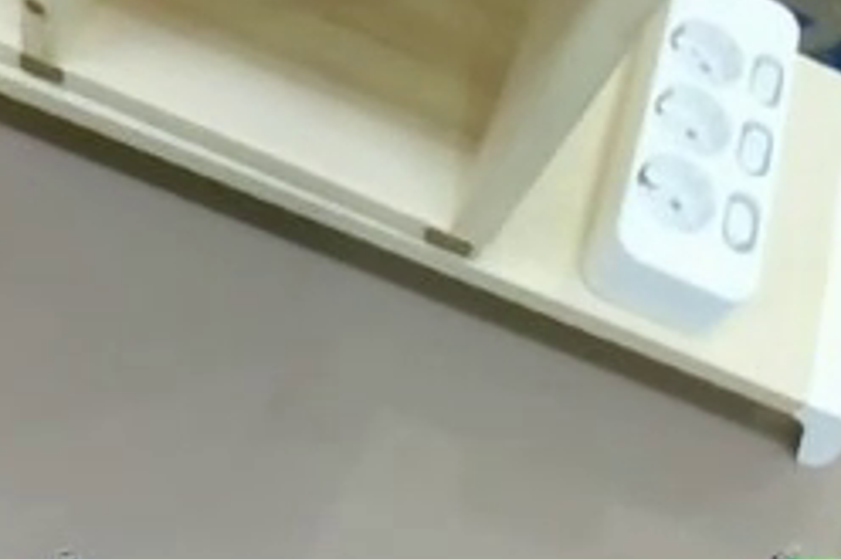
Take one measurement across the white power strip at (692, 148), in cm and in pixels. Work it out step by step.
Real size ≈ 7.7 cm
Endpoints: (617, 130), (778, 170)
Apparent size = √((778 - 617)² + (170 - 130)²) = 166 px
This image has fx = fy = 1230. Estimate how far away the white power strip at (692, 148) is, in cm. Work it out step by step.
Depth = focal length × real size / apparent size = 1230 × 7.7 / 166 = 57.1 cm
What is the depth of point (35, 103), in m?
0.527
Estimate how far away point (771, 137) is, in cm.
55.1
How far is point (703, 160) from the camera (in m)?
0.536
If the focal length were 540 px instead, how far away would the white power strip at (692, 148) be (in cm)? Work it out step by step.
Depth = focal length × real size / apparent size = 540 × 7.7 / 166 = 25.0 cm
